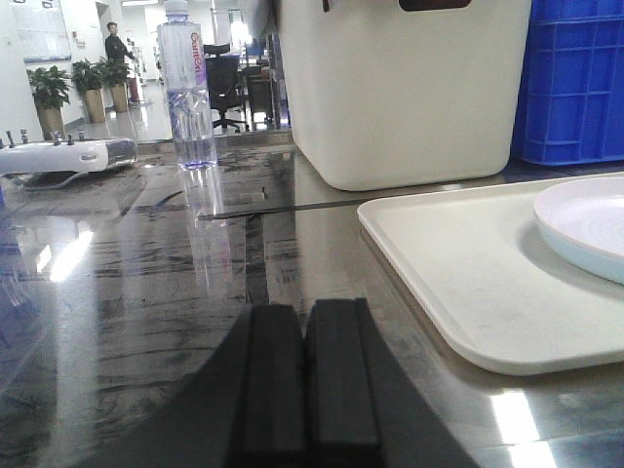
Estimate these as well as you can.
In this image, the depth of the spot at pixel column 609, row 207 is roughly 41.7 cm.
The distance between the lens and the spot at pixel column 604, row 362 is 23.6 cm.
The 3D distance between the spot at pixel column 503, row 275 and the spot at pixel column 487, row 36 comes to 28.0 cm.
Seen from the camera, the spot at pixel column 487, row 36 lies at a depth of 49.5 cm.
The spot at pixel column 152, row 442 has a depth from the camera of 6.7 cm.
